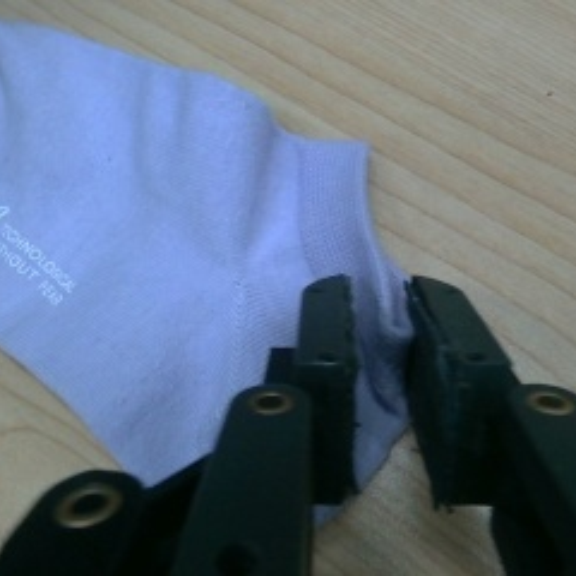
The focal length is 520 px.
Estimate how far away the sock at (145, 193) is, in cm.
12.5
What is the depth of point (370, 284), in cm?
9.5
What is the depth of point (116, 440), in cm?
8.7
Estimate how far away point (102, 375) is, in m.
0.092
